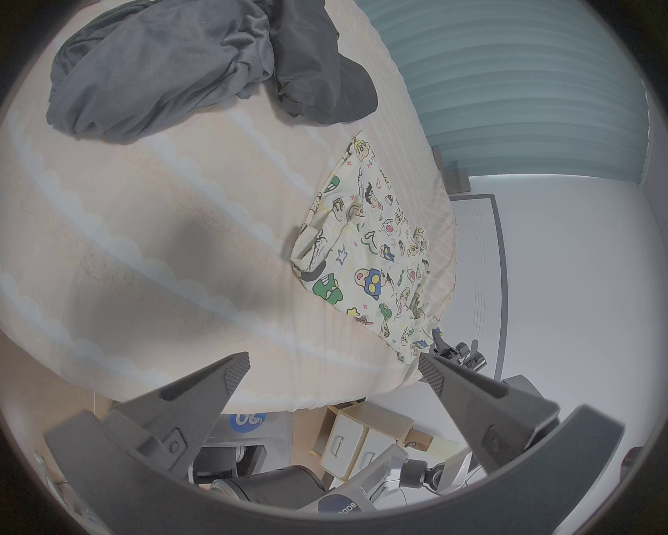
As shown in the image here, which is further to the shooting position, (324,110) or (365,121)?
(365,121)

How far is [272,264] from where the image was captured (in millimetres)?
176

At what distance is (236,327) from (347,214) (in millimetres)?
206

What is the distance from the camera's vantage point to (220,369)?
0.212 ft

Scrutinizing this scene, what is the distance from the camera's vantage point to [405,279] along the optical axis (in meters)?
0.499

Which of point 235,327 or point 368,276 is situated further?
point 368,276

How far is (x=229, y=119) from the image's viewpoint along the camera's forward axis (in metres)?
0.128

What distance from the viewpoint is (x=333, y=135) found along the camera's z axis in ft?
0.800

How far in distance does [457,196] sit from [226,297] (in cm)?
186.3

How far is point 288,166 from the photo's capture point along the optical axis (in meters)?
0.187

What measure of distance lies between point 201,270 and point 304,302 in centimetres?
11.7

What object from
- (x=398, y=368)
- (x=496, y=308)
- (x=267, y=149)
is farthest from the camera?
(x=496, y=308)

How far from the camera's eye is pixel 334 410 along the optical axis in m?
0.850

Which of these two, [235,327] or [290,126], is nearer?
[235,327]

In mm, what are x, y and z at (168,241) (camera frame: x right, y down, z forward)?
(-122, -20, 103)

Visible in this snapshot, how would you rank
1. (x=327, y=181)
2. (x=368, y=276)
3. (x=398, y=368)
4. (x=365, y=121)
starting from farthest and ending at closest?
(x=398, y=368), (x=365, y=121), (x=368, y=276), (x=327, y=181)

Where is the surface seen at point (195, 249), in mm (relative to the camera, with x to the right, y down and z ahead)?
(-108, -14, 120)

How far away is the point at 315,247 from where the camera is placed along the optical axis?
18.6 centimetres

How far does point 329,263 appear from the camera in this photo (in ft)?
0.706

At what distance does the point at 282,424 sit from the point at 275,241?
0.522m

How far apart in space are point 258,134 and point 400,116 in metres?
0.696

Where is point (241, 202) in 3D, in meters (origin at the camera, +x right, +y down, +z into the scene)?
(-0.084, -0.060, 0.149)

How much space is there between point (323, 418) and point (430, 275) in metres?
0.975
